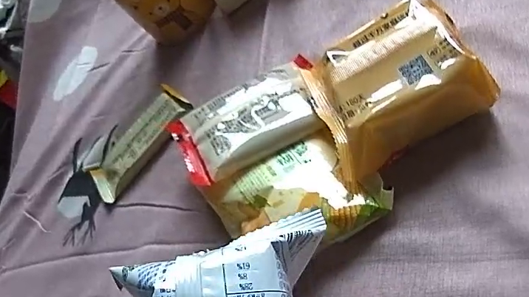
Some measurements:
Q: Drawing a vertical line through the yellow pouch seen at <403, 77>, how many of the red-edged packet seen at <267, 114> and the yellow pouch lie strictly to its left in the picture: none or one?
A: one
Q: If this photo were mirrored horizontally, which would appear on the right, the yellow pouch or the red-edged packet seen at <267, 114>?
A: the red-edged packet
